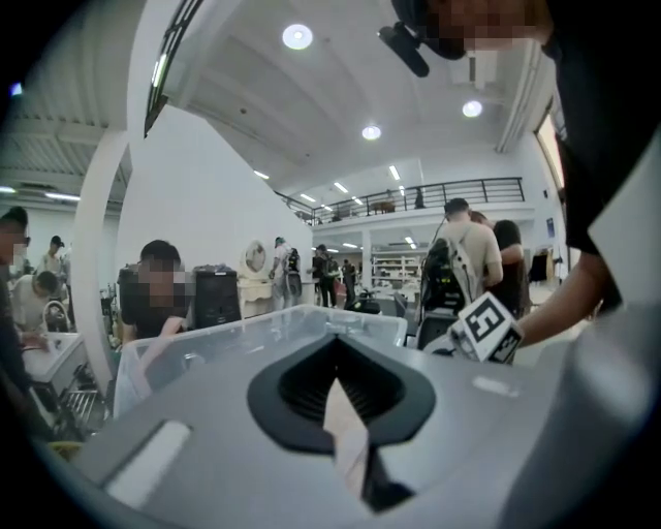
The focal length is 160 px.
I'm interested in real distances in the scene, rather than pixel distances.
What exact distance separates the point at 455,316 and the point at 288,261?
2.431m

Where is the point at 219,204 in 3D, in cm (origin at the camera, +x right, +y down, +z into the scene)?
(-193.8, -92.7, 225.3)

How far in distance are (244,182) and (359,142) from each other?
4.453 metres

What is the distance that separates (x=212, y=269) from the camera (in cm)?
162.4

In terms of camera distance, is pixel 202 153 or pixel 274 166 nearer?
pixel 202 153

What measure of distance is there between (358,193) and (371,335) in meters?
7.610

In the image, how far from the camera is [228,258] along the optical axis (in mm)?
2396

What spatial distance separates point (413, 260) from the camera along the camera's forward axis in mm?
5200

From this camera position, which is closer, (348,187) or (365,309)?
(365,309)

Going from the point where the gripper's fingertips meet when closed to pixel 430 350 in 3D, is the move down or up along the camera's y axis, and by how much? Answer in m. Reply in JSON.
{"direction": "down", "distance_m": 0.113}

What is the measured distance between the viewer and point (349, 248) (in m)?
6.637

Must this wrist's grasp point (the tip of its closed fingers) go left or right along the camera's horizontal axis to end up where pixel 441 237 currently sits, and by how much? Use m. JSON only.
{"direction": "right", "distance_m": 0.630}

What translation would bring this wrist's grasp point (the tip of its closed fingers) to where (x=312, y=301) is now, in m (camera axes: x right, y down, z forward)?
(-0.494, 0.997, 3.574)

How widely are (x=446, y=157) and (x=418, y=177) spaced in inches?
53.85

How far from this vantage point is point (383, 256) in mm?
5651

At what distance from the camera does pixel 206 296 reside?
4.956ft

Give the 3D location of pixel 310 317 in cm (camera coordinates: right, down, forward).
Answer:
(-9.2, 25.0, 62.2)

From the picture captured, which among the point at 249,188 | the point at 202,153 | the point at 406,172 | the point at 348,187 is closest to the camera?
the point at 202,153

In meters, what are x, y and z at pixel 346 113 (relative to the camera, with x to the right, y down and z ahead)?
(0.442, -4.576, 3.845)

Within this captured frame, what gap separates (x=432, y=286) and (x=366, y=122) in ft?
18.695

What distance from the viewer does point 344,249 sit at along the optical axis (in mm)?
6774

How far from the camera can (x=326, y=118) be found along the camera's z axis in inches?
159.72

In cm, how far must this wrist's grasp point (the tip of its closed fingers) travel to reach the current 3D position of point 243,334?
43.4

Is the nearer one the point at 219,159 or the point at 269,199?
the point at 219,159

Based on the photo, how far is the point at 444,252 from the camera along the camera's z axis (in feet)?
2.413

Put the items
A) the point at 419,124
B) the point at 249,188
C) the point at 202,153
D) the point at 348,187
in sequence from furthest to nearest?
1. the point at 348,187
2. the point at 419,124
3. the point at 249,188
4. the point at 202,153

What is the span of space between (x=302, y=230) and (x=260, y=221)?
4.273 feet
